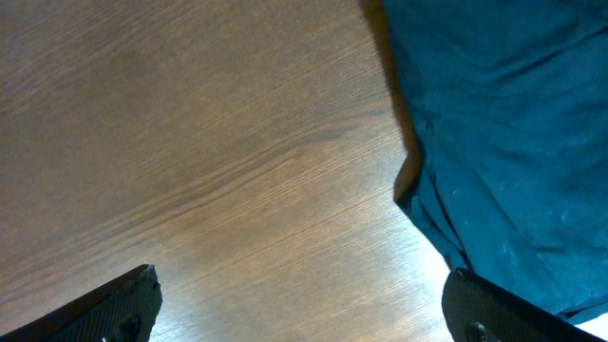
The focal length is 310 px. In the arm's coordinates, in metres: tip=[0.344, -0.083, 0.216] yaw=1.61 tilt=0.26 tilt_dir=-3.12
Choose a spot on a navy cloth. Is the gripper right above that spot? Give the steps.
Navy cloth: at (501, 60)
Where the gripper would land: (301, 166)
Gap right in the image ≈ 0.172 m
Gap up in the image ≈ 0.100 m
Image right, in the arm's axes = (cos(yaw), sin(yaw)) = (cos(1.61), sin(1.61)) = (-0.039, 0.999)
Image up, in the arm's axes = (-sin(yaw), cos(yaw)) = (-0.999, -0.039)
Move = gap right × image right + gap up × image up = 0.172 × (-0.039, 0.999) + 0.100 × (-0.999, -0.039) = (-0.107, 0.168) m
Target = tip + move = (0.344, -0.083) + (-0.107, 0.168) = (0.237, 0.085) m
Length of the move = √((-0.107)² + 0.168²) = 0.199 m
Lined up (within 0.02 m)? 0.199 ≥ 0.02, so no
